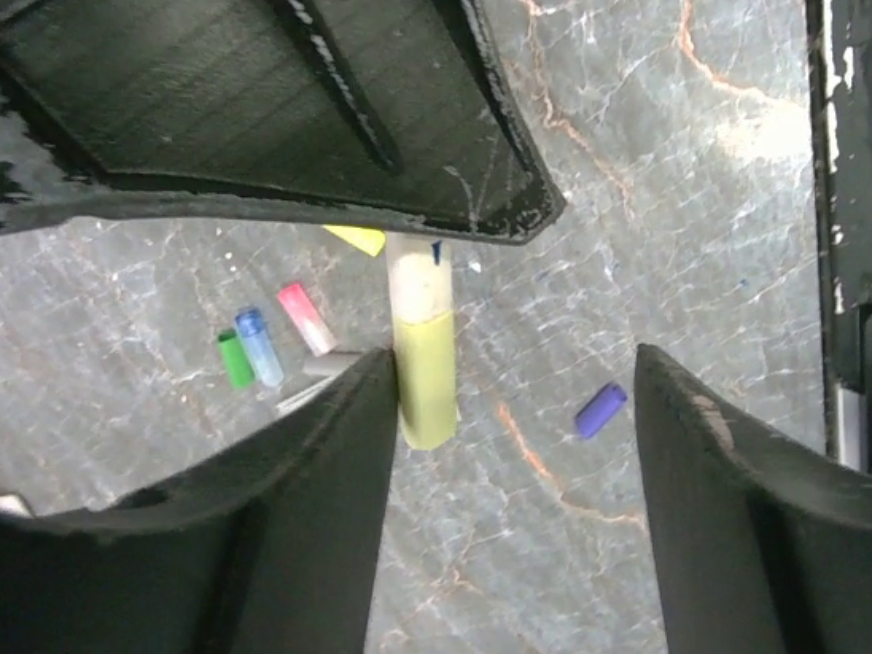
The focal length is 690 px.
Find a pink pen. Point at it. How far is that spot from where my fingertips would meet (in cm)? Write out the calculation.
Where the fingertips would meet: at (515, 360), depth ≈ 14.9 cm
Pink pen: at (301, 311), depth ≈ 35.6 cm
Ahead = object depth - fingertip depth = 35.6 - 14.9 = 20.7 cm
Right of the fingertips ≈ -11.4 cm
Down from the fingertips ≈ 0.0 cm
Total distance = √(ahead² + right² + down²) = √(20.7² + (-11.4)² + 0.0²) = 23.6 cm
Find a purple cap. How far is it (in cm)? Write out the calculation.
Location: (595, 414)
Opposite edges: (578, 431), (621, 388)
Span in the image = √((621 - 578)² + (431 - 388)²) = 61 px
Physical span ≈ 3.3 cm
Depth = focal length · physical span / span in the image = 690 · 3.3 / 61 = 37.3 cm
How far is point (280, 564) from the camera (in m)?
0.075
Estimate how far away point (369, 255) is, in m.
0.348
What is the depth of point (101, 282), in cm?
37.7
